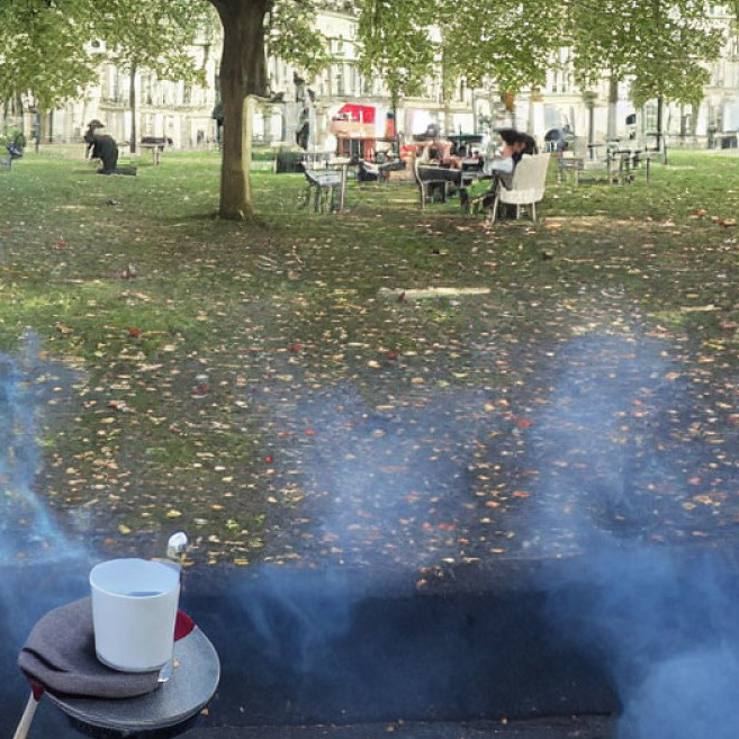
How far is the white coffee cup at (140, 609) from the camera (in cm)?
240.2
